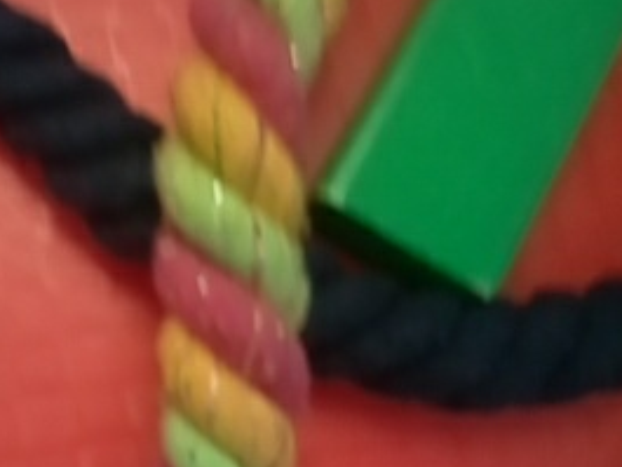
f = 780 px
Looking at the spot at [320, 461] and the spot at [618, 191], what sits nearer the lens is the spot at [320, 461].
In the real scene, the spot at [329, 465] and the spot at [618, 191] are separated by 7cm, point to point.
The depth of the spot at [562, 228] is 13cm.
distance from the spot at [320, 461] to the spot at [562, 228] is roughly 5cm
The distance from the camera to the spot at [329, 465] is 11cm.
